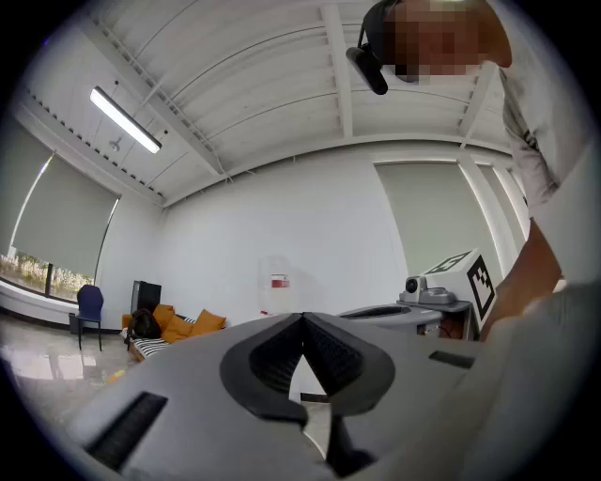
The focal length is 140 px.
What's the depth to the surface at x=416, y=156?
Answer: About 1.53 m.
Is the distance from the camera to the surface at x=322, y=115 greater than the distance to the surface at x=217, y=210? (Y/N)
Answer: N.
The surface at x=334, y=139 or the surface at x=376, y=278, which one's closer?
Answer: The surface at x=376, y=278.
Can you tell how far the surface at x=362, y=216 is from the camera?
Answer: About 1.37 m.
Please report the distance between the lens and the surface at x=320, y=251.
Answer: About 1.36 m.
